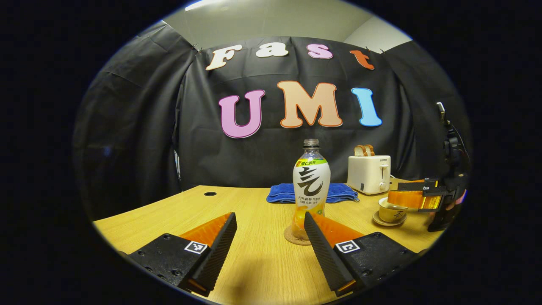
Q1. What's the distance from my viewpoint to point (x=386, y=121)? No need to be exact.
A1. 633 millimeters

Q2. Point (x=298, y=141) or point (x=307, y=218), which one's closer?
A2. point (x=307, y=218)

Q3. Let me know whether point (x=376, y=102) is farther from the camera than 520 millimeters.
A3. yes

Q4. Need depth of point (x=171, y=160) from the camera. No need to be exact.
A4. 664 millimeters

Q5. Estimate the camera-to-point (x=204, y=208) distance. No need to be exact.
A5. 381 millimeters

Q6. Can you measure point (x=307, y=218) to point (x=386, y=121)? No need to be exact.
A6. 925 millimeters

